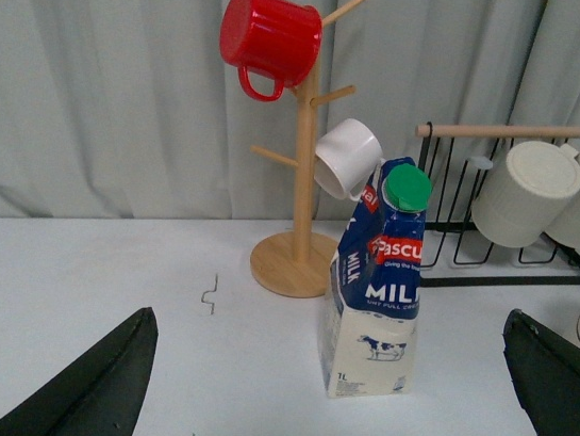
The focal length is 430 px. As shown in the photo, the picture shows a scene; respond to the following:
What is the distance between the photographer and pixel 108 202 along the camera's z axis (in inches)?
23.86

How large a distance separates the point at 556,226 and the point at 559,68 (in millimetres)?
191

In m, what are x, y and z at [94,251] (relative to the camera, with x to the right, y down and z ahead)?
(-0.259, 0.044, 0.557)

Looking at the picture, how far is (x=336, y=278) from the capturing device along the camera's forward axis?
0.360 meters

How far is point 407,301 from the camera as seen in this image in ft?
0.973

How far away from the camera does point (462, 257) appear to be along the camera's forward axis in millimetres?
554

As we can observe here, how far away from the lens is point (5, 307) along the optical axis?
18.23 inches

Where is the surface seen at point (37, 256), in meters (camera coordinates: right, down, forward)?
(-0.327, 0.050, 0.543)

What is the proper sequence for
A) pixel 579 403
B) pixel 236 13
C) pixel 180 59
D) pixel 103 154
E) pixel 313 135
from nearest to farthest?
1. pixel 579 403
2. pixel 236 13
3. pixel 313 135
4. pixel 180 59
5. pixel 103 154

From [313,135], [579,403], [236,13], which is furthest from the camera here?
[313,135]

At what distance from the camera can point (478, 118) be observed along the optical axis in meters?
0.539

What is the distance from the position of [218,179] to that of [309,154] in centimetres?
17.4

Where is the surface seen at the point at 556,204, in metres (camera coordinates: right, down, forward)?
(0.260, -0.014, 0.417)

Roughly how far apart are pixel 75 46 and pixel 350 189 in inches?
13.68

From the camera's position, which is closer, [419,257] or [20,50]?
[419,257]

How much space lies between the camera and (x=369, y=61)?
482mm

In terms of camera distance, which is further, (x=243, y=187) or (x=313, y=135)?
(x=243, y=187)

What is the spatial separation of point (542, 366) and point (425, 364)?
1.159 ft

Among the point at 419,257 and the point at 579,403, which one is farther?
the point at 419,257

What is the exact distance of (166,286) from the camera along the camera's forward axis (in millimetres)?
500

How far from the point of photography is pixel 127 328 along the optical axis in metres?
0.087

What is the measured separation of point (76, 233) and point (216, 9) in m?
0.358

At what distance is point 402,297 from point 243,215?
365 mm
